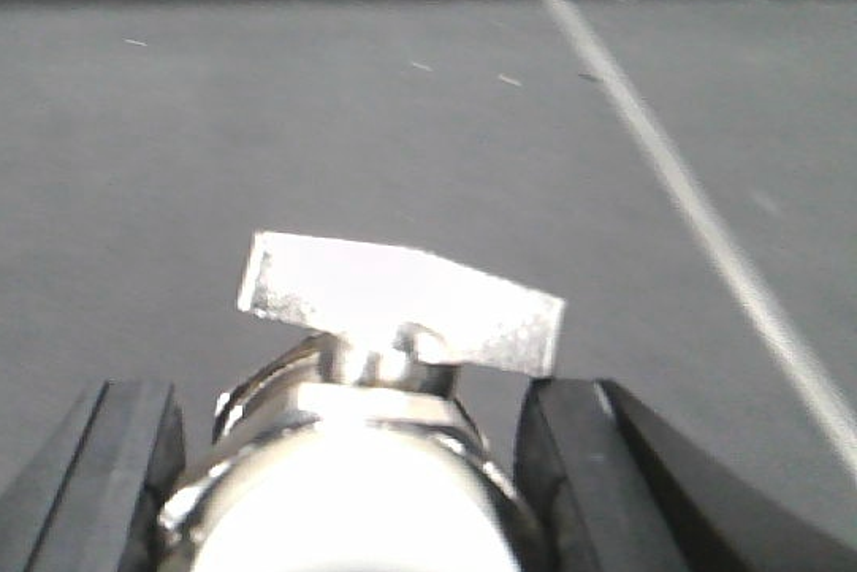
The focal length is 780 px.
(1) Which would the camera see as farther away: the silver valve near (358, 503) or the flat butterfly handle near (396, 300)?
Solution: the flat butterfly handle
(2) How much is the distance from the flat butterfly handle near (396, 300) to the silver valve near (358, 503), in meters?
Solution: 0.031 meters
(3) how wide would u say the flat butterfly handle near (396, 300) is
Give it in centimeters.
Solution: 1.4 centimeters
